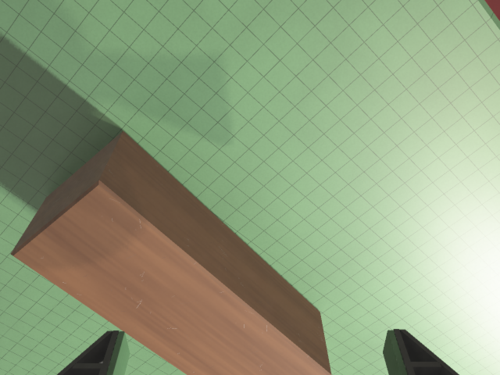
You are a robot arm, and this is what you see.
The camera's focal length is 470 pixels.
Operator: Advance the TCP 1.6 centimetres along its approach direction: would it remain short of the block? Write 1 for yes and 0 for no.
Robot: 1
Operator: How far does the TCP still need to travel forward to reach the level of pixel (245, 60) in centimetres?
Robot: About 7.8 centimetres.
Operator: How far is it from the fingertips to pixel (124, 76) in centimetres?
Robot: About 10.5 centimetres.
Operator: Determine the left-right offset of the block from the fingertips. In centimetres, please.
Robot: 3.1 centimetres left.
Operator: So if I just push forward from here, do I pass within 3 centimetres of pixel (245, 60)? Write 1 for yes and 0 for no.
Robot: 0
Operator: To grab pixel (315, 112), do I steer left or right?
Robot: Right.
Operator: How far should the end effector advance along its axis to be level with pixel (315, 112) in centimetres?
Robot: About 7.8 centimetres.
